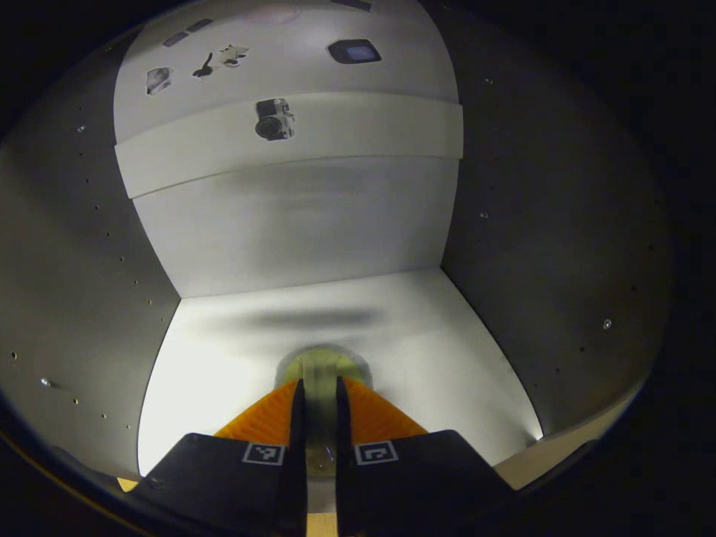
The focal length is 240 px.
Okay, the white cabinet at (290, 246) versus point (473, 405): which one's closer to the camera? point (473, 405)
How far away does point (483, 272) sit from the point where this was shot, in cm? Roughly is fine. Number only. 23
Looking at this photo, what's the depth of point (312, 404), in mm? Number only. 115
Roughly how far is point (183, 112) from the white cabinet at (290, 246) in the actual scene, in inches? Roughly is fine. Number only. 8
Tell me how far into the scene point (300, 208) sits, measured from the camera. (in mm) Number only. 233
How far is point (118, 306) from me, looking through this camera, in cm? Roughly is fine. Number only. 13
